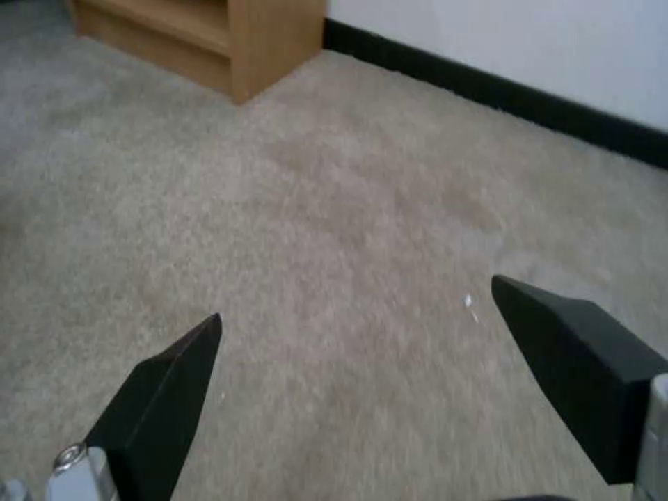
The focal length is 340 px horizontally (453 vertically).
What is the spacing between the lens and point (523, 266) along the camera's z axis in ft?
1.30

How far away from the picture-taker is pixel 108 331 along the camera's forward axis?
27.6 centimetres

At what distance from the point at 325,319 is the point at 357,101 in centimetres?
39.9

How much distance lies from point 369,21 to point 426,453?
667mm

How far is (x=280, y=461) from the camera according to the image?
23.3 cm

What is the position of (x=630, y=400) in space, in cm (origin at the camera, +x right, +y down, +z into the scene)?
(6.3, 2.5, 7.2)

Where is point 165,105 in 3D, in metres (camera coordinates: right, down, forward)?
(-0.260, -0.162, 0.523)

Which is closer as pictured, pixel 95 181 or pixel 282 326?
pixel 282 326

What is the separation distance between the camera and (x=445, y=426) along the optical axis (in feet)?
0.87

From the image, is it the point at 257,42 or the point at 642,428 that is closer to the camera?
the point at 642,428

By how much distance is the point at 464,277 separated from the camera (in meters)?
0.37

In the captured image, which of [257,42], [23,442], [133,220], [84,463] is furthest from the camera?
[257,42]

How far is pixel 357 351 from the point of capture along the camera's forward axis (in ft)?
0.97

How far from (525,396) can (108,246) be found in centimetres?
39.9

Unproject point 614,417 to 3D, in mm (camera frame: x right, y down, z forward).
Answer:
(62, 29, 75)

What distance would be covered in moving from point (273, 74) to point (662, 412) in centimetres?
63.0

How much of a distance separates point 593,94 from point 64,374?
80.4 cm

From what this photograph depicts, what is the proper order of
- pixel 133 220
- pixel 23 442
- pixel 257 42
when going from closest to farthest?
1. pixel 23 442
2. pixel 133 220
3. pixel 257 42

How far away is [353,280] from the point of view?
0.35 meters

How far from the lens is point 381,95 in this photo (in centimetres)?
65.4

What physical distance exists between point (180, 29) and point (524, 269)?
0.57 m

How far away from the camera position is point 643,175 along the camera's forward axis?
586 millimetres

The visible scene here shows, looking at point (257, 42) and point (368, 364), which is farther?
point (257, 42)
